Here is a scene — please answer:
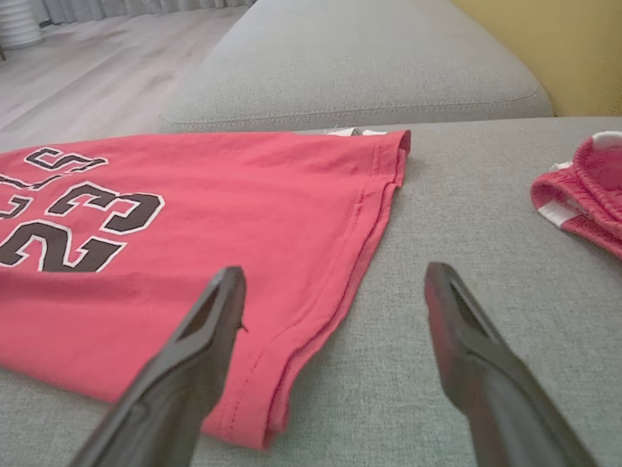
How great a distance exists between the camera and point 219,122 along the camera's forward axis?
58.8 centimetres

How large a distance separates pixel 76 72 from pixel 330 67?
2.102m

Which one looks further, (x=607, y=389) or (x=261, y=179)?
(x=261, y=179)

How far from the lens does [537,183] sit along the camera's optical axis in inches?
10.37

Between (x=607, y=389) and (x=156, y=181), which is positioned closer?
(x=607, y=389)

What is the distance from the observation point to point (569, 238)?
246 millimetres

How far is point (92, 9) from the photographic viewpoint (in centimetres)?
360.7

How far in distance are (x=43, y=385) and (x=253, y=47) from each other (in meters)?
0.663

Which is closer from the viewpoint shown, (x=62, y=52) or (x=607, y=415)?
(x=607, y=415)

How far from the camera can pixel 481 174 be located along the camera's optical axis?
1.029 ft

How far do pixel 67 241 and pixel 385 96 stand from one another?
0.423 m

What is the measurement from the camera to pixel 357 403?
180mm

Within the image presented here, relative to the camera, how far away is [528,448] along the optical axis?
0.203 feet

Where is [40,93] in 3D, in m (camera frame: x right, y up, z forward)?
(-1.207, 0.623, 2.022)

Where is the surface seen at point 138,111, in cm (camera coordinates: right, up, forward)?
(-63.5, 45.2, 167.7)

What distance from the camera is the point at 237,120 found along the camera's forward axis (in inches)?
23.08

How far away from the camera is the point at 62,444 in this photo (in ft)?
0.587

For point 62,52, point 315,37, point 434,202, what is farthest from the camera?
point 62,52

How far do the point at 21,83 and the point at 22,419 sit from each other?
254.1 centimetres

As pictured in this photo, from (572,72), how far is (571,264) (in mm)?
450

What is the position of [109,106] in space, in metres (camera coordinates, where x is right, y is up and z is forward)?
(-0.787, 0.495, 1.769)

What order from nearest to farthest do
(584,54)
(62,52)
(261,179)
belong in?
(261,179), (584,54), (62,52)

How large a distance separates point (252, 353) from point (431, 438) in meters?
0.079
